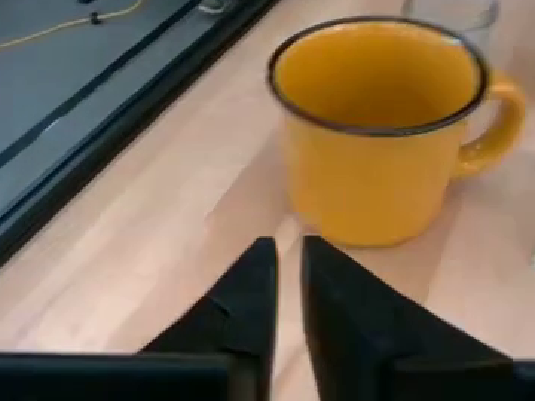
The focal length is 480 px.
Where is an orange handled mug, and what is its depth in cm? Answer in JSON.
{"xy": [381, 80], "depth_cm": 29.7}
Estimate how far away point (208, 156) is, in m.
0.364
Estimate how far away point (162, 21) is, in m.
2.562
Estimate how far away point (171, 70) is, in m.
0.431
